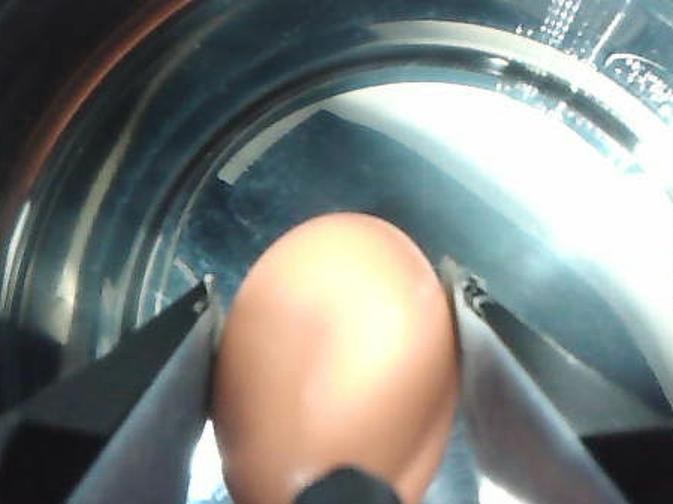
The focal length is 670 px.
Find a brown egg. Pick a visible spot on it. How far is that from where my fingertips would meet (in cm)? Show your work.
Where the fingertips would meet: at (335, 295), depth ≈ 13.4 cm
Brown egg: at (335, 370), depth ≈ 10.0 cm
Ahead = object depth − fingertip depth = 10.0 − 13.4 = -3.4 cm
Right of the fingertips ≈ 0.0 cm
Down from the fingertips ≈ 0.5 cm
Distance = √(ahead² + right² + down²) = √((-3.4)² + 0.0² + 0.5²) = 3.4 cm
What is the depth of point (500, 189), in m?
0.168
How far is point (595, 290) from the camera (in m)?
0.164
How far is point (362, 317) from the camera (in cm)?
10.5
